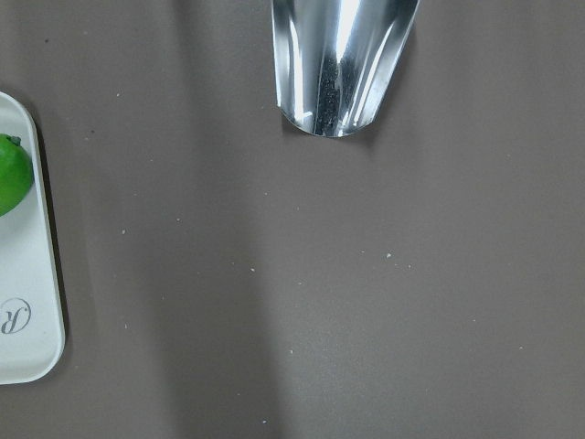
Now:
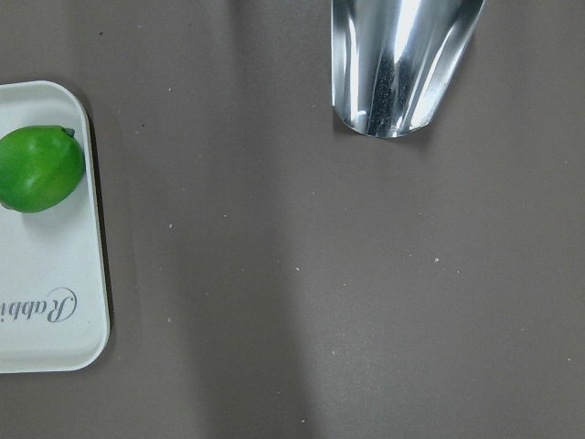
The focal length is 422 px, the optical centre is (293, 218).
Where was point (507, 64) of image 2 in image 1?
[448, 62]
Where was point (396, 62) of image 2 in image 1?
[339, 62]
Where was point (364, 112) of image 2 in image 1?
[310, 112]
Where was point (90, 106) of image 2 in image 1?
[37, 113]
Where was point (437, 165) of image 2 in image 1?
[385, 163]
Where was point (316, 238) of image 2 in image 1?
[270, 238]
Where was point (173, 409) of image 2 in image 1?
[133, 417]
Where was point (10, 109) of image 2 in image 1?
out of view
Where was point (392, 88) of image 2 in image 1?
[336, 88]
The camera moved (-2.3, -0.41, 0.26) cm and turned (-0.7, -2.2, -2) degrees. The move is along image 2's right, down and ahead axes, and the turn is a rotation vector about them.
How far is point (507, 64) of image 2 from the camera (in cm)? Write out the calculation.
Match in image 1: (448, 62)
Lens distortion: small
Corrected for the turn = (448, 62) rotated by (0.7, 2.2, 2) degrees = (473, 60)
Shift in x = 473 − 507 = -34 px
Pixels from centre = 473 − 293 = 180 px
Depth = (focal length × move right − pixels from centre × move ahead) ÷ shift = (422 × (-2.3) − 180 × 0.26) ÷ (-34) = (-970.6 − 46.8) ÷ (-34) = -1017.4 ÷ (-34) = 29.9 cm
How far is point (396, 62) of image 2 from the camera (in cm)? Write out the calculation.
Match in image 1: (339, 62)
Lens distortion: small
Corrected for the turn = (339, 62) rotated by (0.7, 2.2, 2) degrees = (361, 57)
Shift in x = 361 − 396 = -35 px
Pixels from centre = 361 − 293 = 68 px
Depth = (focal length × move right − pixels from centre × move ahead) ÷ shift = (422 × (-2.3) − 68 × 0.26) ÷ (-35) = (-970.6 − 17.68) ÷ (-35) = -988.28 ÷ (-35) = 28.2 cm
